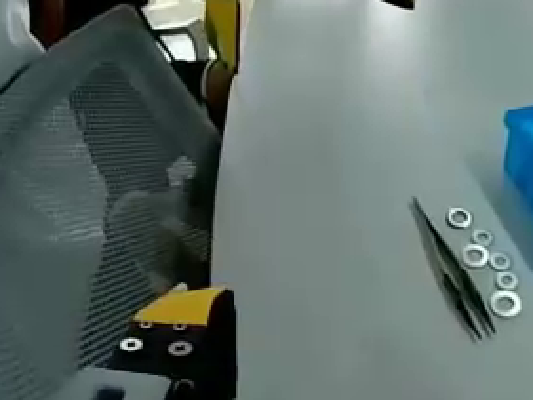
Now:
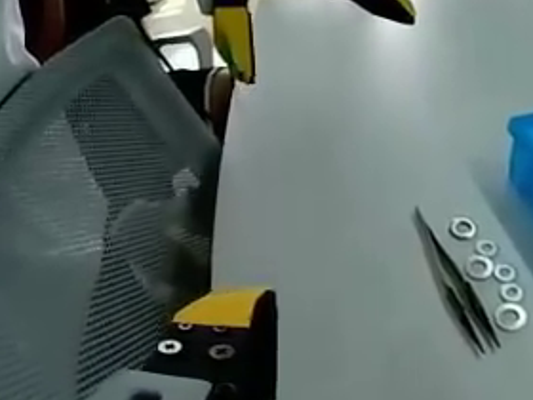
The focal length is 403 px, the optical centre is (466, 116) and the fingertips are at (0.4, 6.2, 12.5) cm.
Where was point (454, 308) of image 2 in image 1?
[451, 295]
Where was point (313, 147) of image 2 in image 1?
[311, 138]
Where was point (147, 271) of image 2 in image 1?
[143, 260]
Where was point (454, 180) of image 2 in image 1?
[450, 171]
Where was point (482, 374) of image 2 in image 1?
[477, 363]
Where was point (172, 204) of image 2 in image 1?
[169, 195]
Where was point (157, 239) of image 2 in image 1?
[153, 229]
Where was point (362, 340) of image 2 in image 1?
[359, 327]
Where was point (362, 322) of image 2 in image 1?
[359, 310]
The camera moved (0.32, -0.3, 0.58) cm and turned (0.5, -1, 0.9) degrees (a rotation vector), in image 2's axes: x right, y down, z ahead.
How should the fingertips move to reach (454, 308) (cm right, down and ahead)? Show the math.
Same point in image 1: (451, 295)
Lens distortion: too large to triangulate
Depth by eye ≈ 22.7 cm
Right of the camera ≈ -0.7 cm
Down from the camera ≈ 11.8 cm
Offset = (right, down, depth) - fingertips = (-0.7, 11.8, 22.7) - (0.4, 6.2, 12.5) = (-1.1, 5.6, 10.2) cm
If I closed now, would that point be between the fingertips? no
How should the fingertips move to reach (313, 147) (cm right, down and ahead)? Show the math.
Same point in image 1: (311, 138)
Lens distortion: small
Corrected for the turn = (311, 138) rotated by (-0.5, 1, -0.9) degrees = (319, 144)
Shift in x = 319 - 313 = 6 px, too small to triangulate
Depth by eye ≈ 34.8 cm
Right of the camera ≈ -13.9 cm
Down from the camera ≈ 2.8 cm
Offset = (right, down, depth) - fingertips = (-13.9, 2.8, 34.8) - (0.4, 6.2, 12.5) = (-14.3, -3.4, 22.3) cm
If I closed now, would that point be between the fingertips? no
